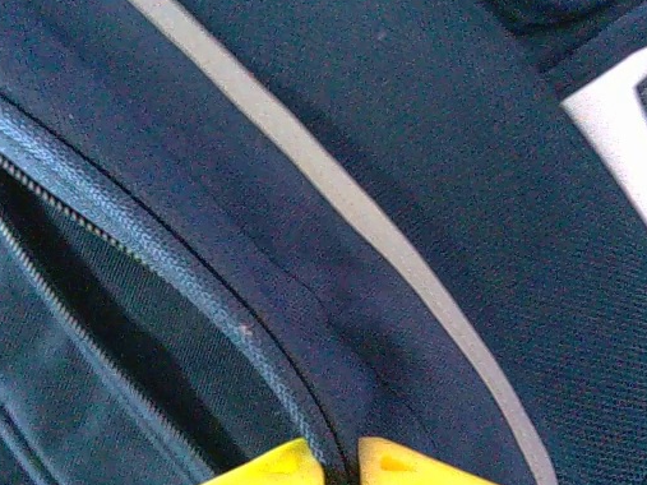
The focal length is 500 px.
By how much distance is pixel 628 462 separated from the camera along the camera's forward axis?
0.149m

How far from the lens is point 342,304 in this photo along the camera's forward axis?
133 millimetres

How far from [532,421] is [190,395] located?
0.335 ft

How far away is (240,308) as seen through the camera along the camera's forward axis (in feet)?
0.263

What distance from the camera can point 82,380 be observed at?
139 millimetres

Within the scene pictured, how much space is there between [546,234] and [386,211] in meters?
0.055

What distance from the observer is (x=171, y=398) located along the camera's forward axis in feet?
0.426

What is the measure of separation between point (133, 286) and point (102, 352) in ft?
0.064

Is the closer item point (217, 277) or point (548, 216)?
point (217, 277)

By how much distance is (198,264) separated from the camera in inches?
3.14

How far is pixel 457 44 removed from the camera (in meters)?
0.157

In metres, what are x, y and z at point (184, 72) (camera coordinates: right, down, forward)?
(-0.037, -0.045, 0.135)

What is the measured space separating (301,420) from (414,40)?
0.122 m

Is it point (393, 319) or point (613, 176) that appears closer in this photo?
point (393, 319)

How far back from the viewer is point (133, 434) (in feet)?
0.443

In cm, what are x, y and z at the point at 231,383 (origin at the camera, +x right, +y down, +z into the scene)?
(-2.4, 3.6, 12.7)

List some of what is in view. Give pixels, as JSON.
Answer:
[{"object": "zip", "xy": [114, 235]}]

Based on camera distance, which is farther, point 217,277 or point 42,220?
point 42,220
